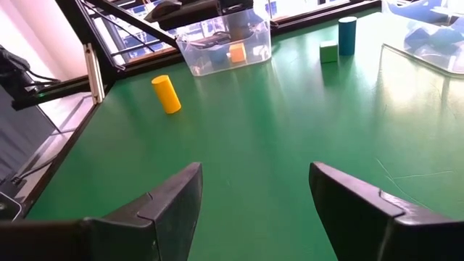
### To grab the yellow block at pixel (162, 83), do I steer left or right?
left

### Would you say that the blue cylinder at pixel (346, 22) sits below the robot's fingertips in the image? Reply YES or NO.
NO

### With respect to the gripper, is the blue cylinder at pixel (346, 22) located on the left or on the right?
right

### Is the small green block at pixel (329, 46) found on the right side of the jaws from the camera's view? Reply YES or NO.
YES

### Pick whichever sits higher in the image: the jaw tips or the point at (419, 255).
the jaw tips

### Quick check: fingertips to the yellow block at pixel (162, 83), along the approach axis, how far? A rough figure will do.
approximately 30 cm

